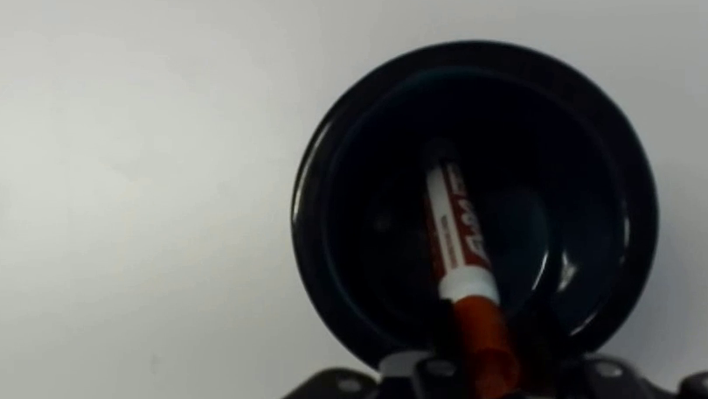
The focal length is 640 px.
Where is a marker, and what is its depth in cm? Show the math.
Pixel: (455, 234)
Endpoints: (438, 290), (492, 275)
Apparent size = √((492 - 438)² + (290 - 275)²) = 56 px
True size ≈ 1.6 cm
Distance from the camera = focal length · true size / apparent size = 640 · 1.6 / 56 = 18.3 cm
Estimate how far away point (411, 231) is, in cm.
24.9
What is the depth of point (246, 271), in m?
0.274
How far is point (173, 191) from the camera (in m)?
0.277
